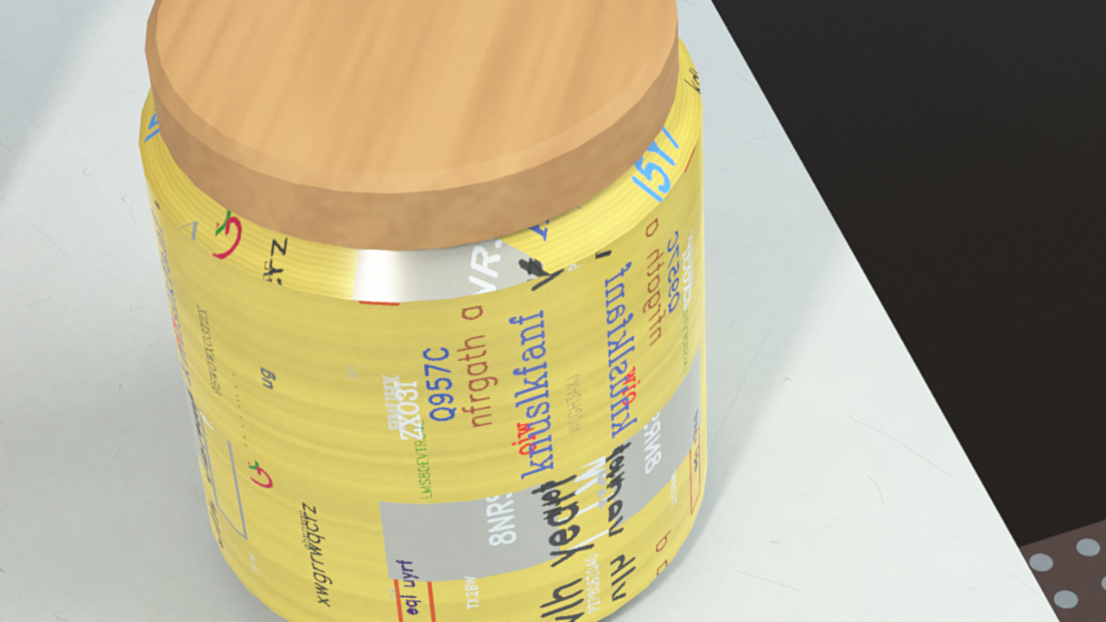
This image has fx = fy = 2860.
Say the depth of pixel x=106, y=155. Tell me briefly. I'd say 23.0 inches.
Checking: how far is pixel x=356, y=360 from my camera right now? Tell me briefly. 16.9 inches.
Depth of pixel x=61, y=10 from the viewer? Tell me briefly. About 24.4 inches from the camera.
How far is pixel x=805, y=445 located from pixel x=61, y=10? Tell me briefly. They're about 8.1 inches apart.
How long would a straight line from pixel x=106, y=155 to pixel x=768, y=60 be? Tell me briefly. About 25.3 inches, straight-line.
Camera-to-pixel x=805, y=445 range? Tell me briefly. I'd say 20.3 inches.
